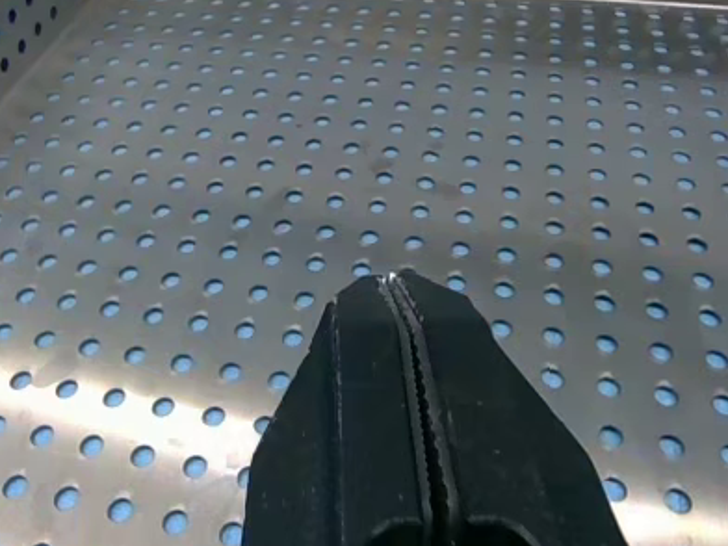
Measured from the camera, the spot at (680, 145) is 12.0in away.
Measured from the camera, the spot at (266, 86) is 13.1in away.
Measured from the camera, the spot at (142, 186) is 11.2in away.
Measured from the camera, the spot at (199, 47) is 14.0in away.
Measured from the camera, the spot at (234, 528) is 7.8in away.
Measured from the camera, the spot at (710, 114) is 12.7in away.
